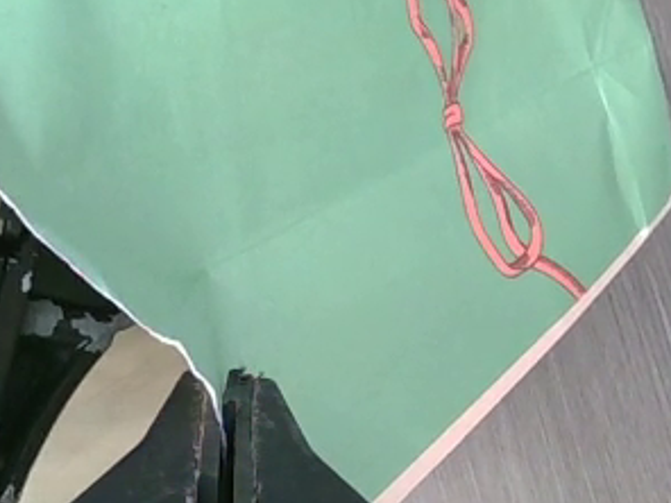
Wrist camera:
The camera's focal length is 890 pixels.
The estimated depth of point (381,48) from the camera is 8.2 inches.
Seen from the camera, point (590,463) lies at a depth of 16.8 inches.
A straight line from point (381,48) to point (193,177) would be 3.0 inches long.
Along the camera's viewing axis, point (193,177) is 5.9 inches out.
